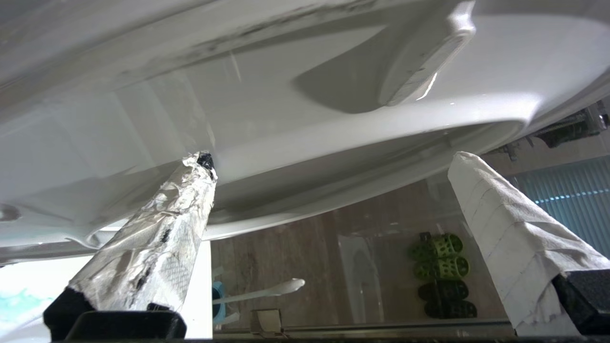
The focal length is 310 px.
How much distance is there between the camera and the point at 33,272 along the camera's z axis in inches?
12.18

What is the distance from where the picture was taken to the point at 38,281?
311 millimetres

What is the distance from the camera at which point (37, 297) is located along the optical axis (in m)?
0.31

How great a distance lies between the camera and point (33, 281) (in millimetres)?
307
